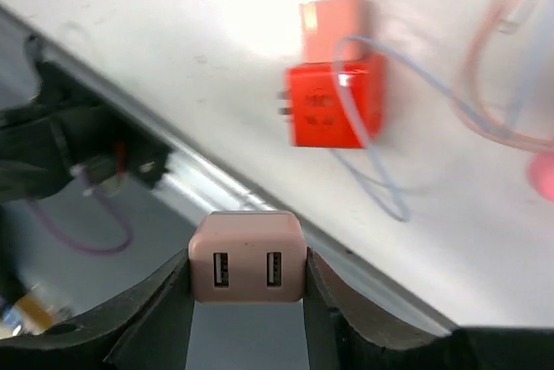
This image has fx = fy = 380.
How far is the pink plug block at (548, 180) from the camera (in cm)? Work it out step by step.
Real span ≈ 3.1 cm
Opposite edges: (548, 153), (548, 199)
Apparent span = 199 - 153 = 46 px
Distance = focal length · real span / apparent span = 380 · 3.1 / 46 = 25.6 cm
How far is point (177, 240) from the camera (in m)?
0.513
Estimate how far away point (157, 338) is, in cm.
9.4
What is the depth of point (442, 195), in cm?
32.5
